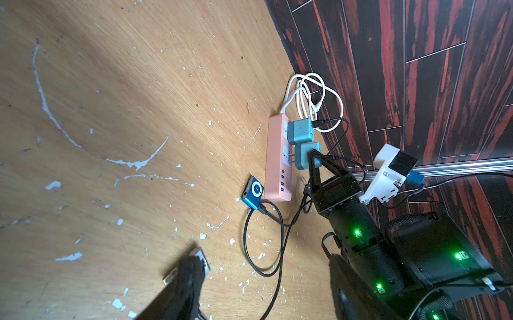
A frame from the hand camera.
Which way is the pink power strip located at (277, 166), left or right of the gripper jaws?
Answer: Right.
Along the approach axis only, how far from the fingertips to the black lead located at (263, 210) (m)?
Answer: 0.170 m.
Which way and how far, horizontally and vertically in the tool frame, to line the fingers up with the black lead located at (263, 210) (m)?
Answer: 0.002 m right, then 0.113 m down.
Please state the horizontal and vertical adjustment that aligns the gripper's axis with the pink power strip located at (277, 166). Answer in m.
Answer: 0.026 m right, then 0.060 m down.
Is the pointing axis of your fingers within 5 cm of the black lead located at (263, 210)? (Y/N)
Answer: N.
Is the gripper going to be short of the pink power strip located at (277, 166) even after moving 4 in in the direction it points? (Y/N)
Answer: Y.
